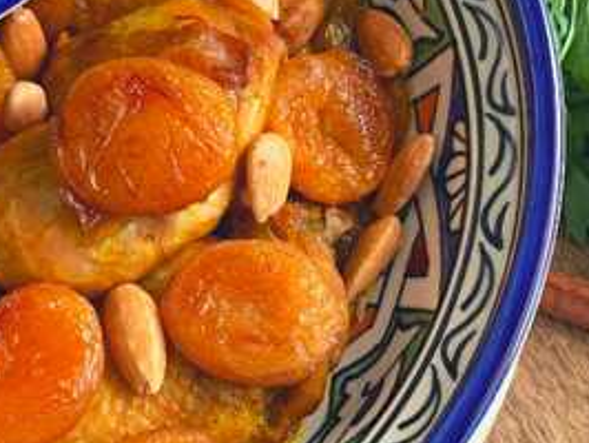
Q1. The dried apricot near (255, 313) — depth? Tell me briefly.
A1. The dried apricot near (255, 313) appears at a camera distance of 0.471m.

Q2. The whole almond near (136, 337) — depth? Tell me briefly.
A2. The whole almond near (136, 337) appears at a camera distance of 0.469m.

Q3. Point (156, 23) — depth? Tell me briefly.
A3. Point (156, 23) appears at a camera distance of 0.482m.

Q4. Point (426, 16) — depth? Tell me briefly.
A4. Point (426, 16) appears at a camera distance of 0.508m.

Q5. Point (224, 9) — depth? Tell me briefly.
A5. Point (224, 9) appears at a camera distance of 0.488m.

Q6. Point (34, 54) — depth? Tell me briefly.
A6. Point (34, 54) appears at a camera distance of 0.495m.

